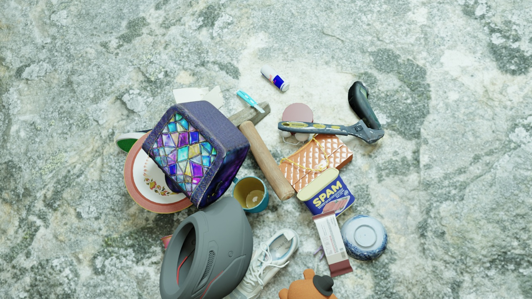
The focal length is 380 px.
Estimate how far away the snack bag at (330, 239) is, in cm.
91.3
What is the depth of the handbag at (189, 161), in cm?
89.8
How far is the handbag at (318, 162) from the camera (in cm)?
99.0
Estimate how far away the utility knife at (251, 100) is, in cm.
106.0
